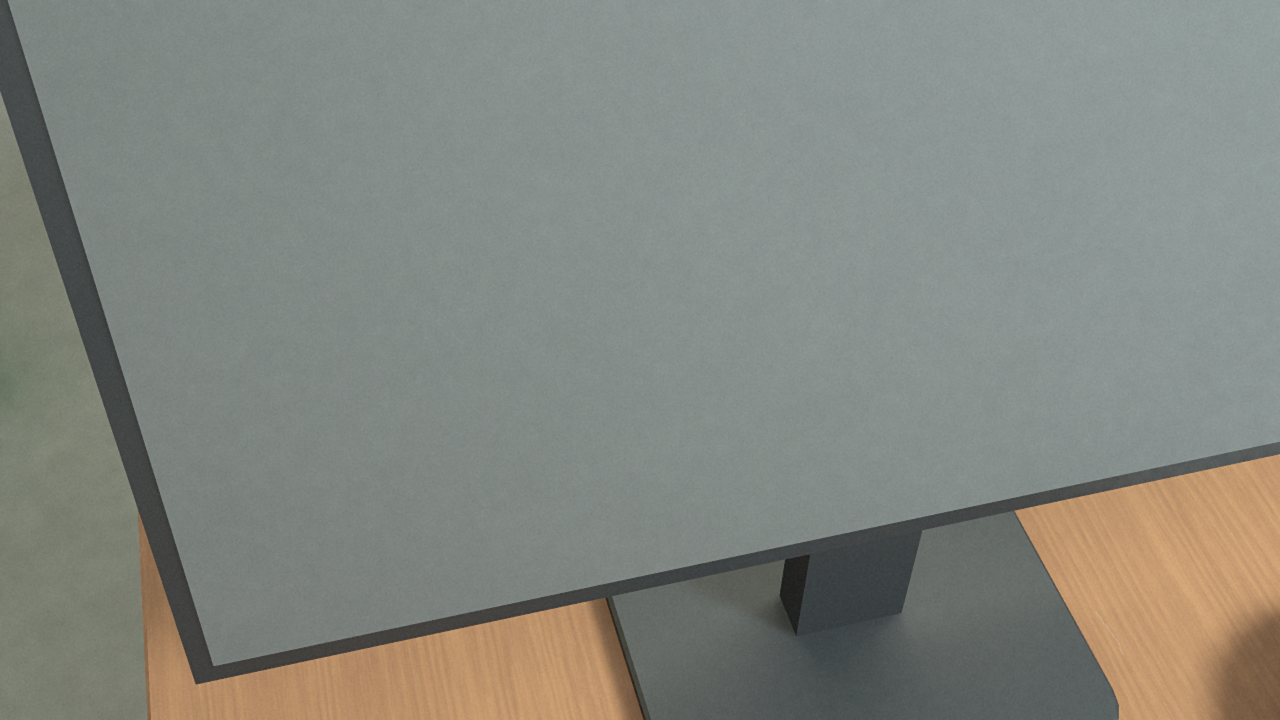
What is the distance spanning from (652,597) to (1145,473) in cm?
24.2

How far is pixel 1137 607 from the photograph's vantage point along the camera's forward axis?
793 millimetres

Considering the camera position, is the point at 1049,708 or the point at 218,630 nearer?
the point at 218,630

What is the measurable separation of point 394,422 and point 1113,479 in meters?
0.345

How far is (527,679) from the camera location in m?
0.755

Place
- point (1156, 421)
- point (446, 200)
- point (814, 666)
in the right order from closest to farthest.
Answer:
point (446, 200) < point (1156, 421) < point (814, 666)

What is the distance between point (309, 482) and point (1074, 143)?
0.300 m

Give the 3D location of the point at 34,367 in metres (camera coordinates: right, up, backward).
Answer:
(-0.751, -0.009, -1.955)

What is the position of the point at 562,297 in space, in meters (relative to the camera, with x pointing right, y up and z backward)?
(-0.027, 0.022, -0.543)

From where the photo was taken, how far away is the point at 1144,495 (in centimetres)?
84.4

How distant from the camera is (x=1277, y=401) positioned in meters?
0.712

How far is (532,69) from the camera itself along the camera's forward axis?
0.471 meters

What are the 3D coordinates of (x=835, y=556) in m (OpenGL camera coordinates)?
(0.090, -0.090, -0.723)

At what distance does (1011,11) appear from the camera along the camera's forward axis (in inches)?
19.90

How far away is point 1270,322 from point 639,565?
286 mm

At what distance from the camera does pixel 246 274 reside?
49.8 cm

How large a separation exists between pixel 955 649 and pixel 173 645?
379 millimetres

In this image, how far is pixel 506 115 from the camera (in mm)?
481

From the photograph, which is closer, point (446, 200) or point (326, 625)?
point (446, 200)

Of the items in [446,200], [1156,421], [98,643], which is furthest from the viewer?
[98,643]

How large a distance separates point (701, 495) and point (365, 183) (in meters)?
0.223

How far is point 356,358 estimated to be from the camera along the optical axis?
1.762 feet
